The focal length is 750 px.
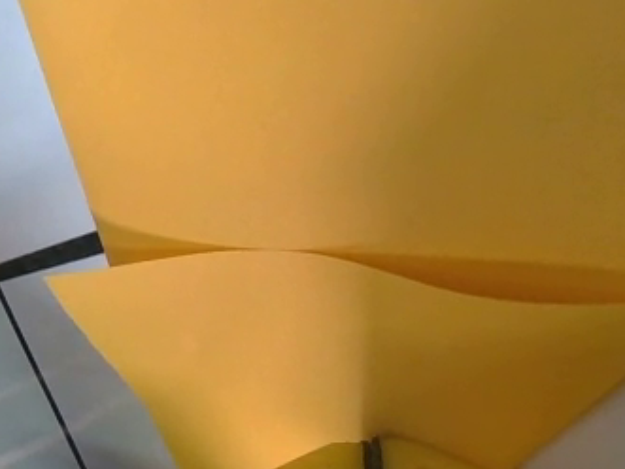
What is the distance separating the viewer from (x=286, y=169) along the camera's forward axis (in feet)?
0.28

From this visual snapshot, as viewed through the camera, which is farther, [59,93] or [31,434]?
[31,434]

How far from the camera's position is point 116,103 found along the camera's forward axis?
0.347 ft

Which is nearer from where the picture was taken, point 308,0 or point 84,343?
point 308,0

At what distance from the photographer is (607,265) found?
0.06 meters

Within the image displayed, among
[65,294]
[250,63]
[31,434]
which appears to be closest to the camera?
[250,63]

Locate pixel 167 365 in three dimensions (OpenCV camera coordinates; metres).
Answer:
(-0.024, 0.021, 0.125)

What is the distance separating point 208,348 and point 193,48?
4.6cm

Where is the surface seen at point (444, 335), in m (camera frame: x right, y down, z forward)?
(0.014, 0.011, 0.078)

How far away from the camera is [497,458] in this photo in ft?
0.26

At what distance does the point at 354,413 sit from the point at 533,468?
0.080ft

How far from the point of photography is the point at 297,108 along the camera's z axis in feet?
0.27

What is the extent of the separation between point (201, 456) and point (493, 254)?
7.8 cm

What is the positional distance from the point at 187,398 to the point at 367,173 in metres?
0.06

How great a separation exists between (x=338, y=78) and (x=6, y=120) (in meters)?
0.08

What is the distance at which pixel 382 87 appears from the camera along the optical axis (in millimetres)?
72

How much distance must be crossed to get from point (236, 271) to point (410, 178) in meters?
0.04

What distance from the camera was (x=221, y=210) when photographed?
3.87 inches

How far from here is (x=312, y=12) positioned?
0.243 feet

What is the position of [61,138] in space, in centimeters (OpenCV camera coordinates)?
(-4.1, -1.6, 12.4)

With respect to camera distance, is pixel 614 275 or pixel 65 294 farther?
pixel 65 294

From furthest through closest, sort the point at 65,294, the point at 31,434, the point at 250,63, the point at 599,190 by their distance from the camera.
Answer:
the point at 31,434 > the point at 65,294 > the point at 250,63 > the point at 599,190

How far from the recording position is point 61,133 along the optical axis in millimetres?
123
